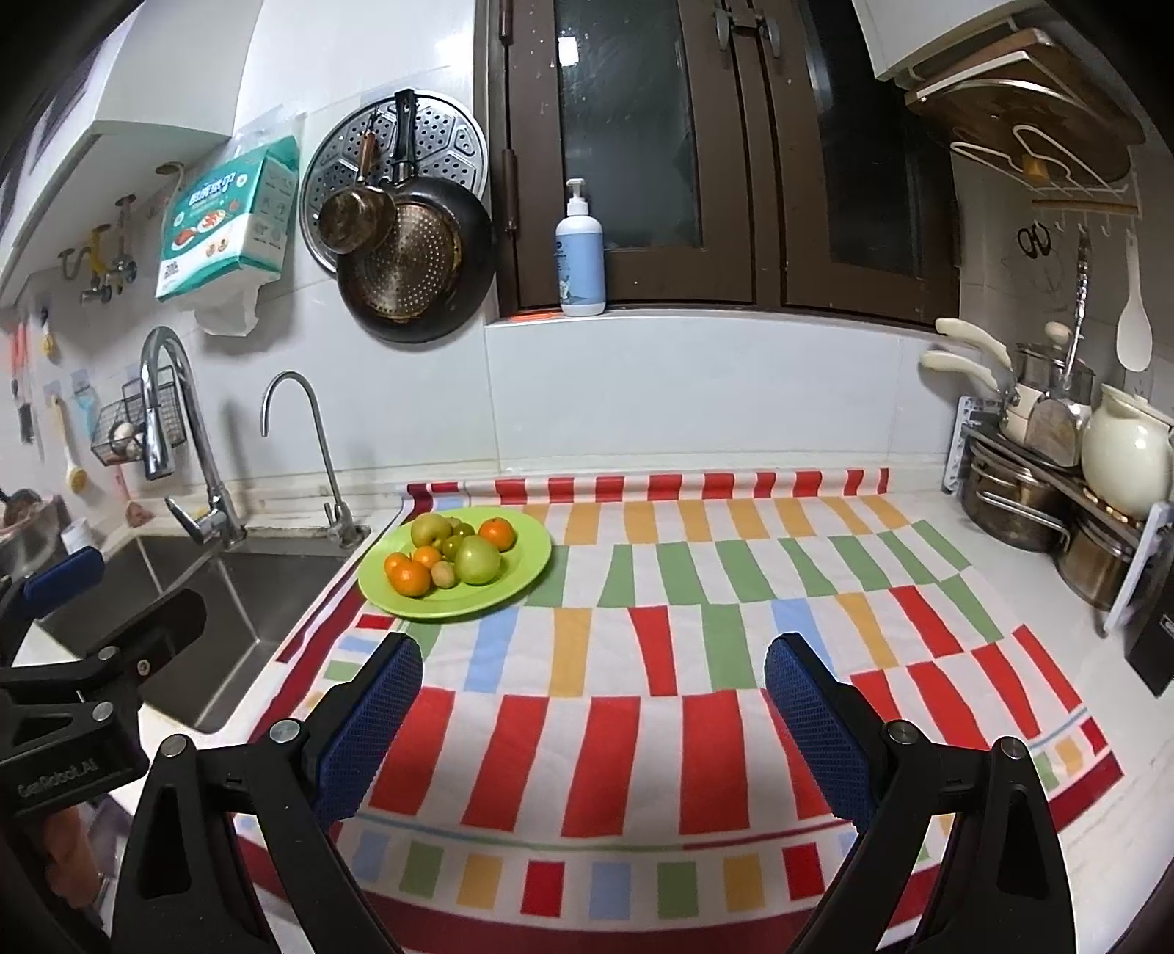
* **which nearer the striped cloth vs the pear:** the striped cloth
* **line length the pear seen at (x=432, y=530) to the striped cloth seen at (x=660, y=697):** 31 cm
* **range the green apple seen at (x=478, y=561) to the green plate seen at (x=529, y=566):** 6 cm
